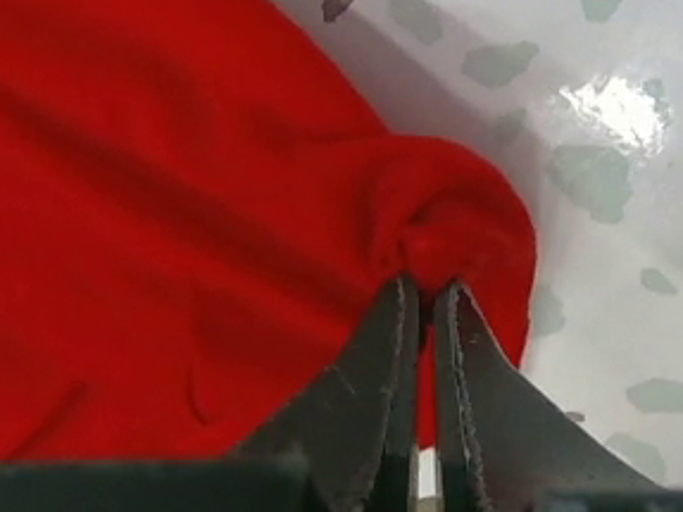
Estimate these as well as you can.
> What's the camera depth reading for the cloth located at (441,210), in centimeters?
16.5
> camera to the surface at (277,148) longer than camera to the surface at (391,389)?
yes
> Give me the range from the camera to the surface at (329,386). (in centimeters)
10.0
